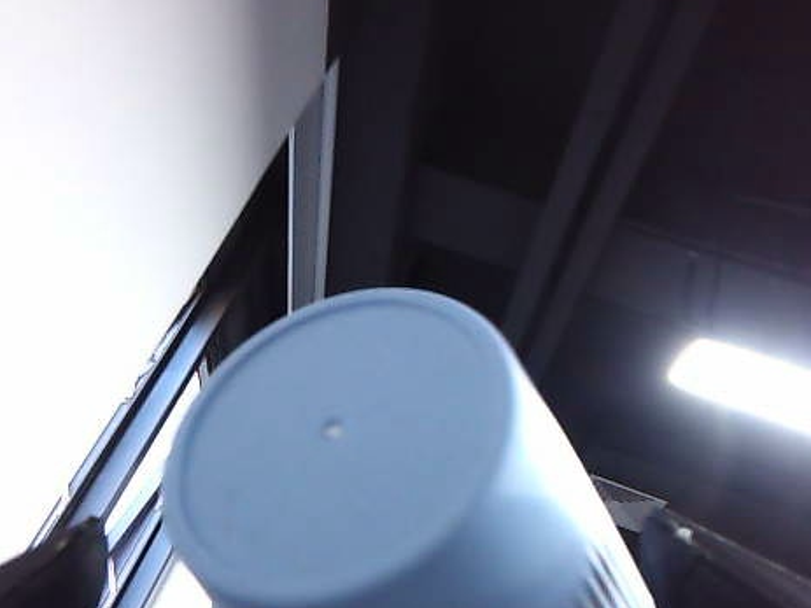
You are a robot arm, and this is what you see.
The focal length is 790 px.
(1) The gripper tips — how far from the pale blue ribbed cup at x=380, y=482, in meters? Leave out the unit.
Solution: 0.03
